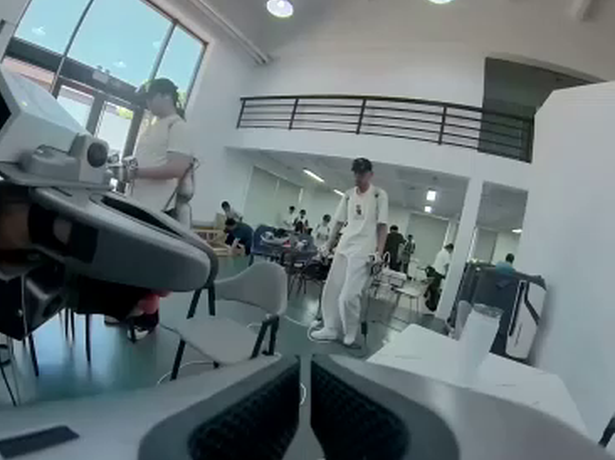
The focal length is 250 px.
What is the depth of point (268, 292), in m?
1.438
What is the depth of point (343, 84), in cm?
455.7
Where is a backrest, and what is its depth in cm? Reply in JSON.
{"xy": [261, 286], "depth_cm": 146.0}
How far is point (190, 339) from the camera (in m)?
1.125
